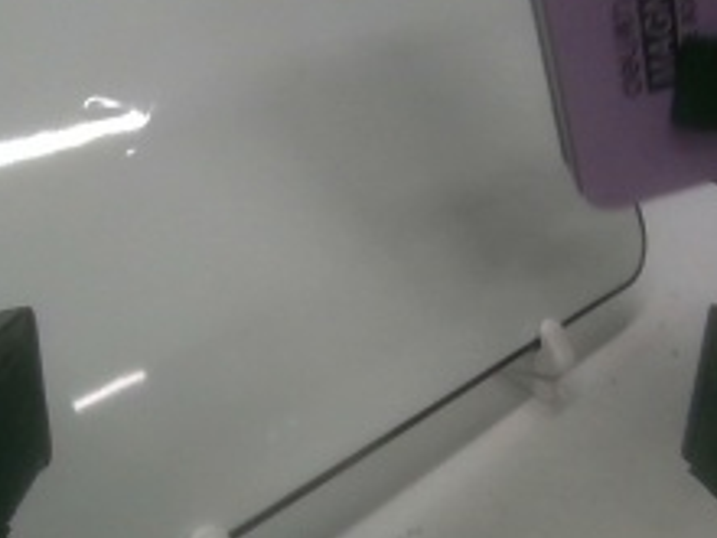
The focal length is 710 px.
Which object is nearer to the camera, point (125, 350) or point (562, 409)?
point (125, 350)

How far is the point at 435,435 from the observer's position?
0.28 m

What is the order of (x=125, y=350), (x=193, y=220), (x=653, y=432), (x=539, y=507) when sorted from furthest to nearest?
1. (x=653, y=432)
2. (x=539, y=507)
3. (x=193, y=220)
4. (x=125, y=350)

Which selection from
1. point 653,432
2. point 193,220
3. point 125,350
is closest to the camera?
point 125,350

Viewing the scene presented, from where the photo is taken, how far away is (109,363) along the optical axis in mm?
181

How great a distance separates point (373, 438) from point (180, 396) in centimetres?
7.1

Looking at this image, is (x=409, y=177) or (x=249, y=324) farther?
(x=409, y=177)

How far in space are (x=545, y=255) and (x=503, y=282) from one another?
3.2 centimetres

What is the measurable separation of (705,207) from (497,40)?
10.30 inches

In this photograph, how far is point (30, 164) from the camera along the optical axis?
0.585ft

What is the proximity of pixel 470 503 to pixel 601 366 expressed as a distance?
0.376ft

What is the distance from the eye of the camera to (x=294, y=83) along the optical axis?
23.9 centimetres

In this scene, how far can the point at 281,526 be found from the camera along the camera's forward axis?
231mm

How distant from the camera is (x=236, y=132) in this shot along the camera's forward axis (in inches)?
8.67

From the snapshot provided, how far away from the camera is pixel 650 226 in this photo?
0.46 m

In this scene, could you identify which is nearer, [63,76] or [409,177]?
[63,76]

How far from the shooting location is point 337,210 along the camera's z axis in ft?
0.79

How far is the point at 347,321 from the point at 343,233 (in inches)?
1.17

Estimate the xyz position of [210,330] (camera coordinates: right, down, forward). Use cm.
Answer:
(-4.3, 1.8, 20.1)

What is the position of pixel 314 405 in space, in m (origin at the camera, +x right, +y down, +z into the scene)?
(-0.014, 0.043, 0.219)

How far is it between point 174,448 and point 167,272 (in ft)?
0.16

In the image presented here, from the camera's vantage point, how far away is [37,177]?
7.03 inches

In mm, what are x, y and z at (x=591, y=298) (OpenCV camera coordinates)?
(103, 13, 325)
